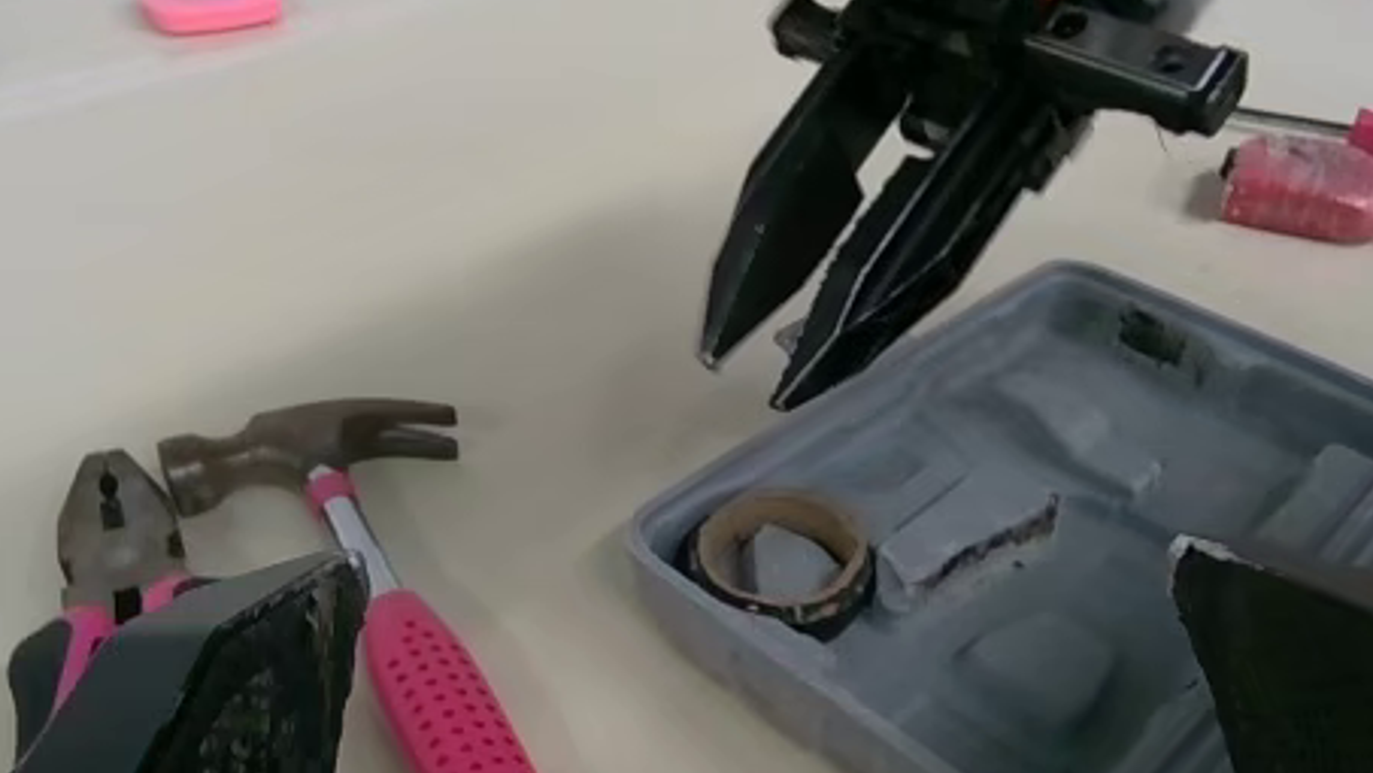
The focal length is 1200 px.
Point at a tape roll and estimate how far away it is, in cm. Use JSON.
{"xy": [713, 550], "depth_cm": 27.1}
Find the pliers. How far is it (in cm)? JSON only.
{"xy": [122, 550], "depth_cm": 26.6}
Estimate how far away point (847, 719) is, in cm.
23.0
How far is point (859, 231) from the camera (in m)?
0.22
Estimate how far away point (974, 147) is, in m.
0.22
